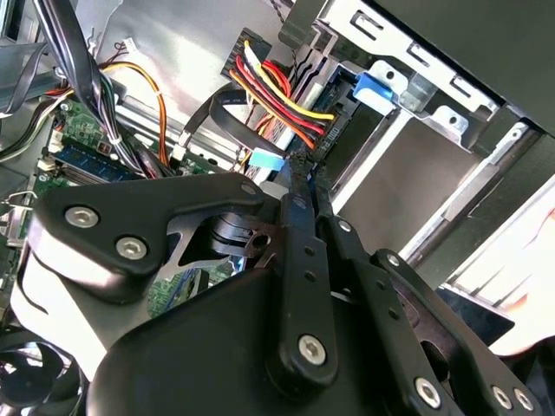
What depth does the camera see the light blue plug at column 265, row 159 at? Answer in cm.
About 16.7 centimetres.

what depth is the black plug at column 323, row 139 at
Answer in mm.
The camera is 148 millimetres from the black plug at column 323, row 139.

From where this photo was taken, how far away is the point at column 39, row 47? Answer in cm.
Looks like 19.0 centimetres.

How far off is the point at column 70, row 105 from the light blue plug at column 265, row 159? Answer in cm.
Around 20.6 centimetres, point to point.

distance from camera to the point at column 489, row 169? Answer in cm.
Approximately 15.1 centimetres.

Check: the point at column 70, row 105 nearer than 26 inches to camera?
Yes

